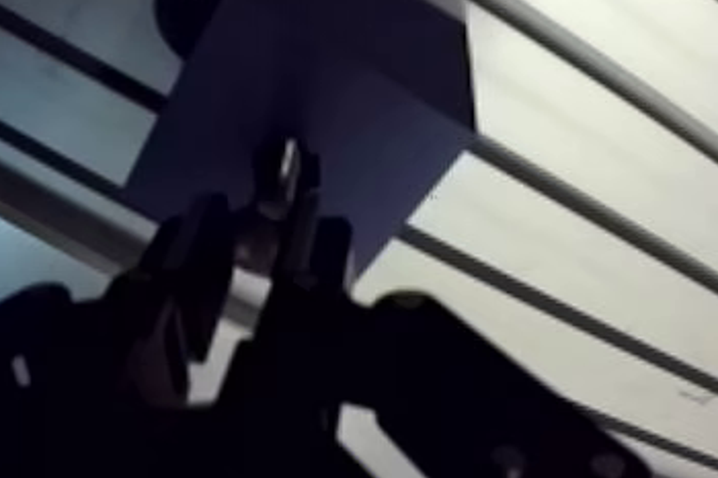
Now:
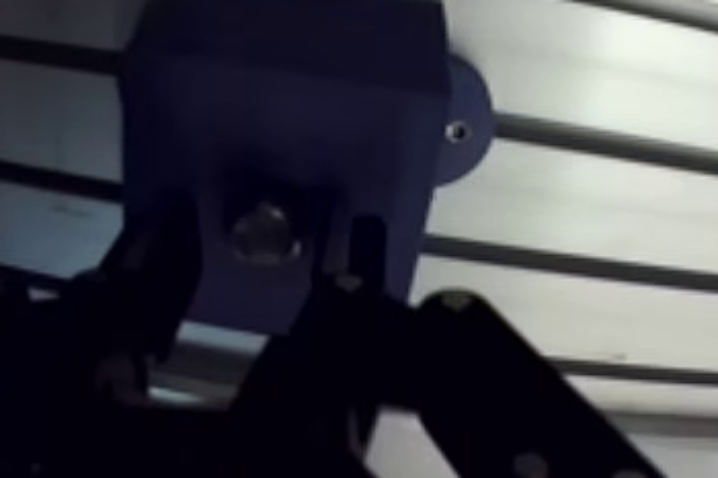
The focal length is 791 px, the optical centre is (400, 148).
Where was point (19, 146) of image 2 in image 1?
[32, 3]
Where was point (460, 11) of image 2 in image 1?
[476, 37]
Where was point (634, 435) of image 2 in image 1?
hidden
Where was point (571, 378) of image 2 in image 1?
hidden
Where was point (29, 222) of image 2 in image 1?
[11, 73]
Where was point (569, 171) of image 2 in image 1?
[507, 194]
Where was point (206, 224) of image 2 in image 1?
[231, 157]
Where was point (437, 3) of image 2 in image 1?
[462, 24]
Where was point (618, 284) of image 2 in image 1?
[506, 296]
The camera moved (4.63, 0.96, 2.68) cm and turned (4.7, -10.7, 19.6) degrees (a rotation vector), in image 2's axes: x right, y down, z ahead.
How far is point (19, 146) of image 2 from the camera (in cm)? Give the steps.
Same point in image 1: (32, 3)
Lens distortion: too large to triangulate
Depth by eye ≈ 25.9 cm
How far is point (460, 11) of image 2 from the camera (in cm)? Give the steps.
Same point in image 1: (476, 37)
Lens distortion: small
Corrected for the turn = (476, 37) rotated by (-4.7, 10.7, -19.6) degrees = (593, 54)
Shift in x = 593 - 460 = 133 px
Pixels from centre = 593 - 400 = 193 px
Depth = (focal length × move right - pixels from centre × move ahead) / shift = (791 × 4.63 - 193 × 2.68) / 133 = (3662.33 - 517.24) / 133 = 3145.09 / 133 = 23.6 cm
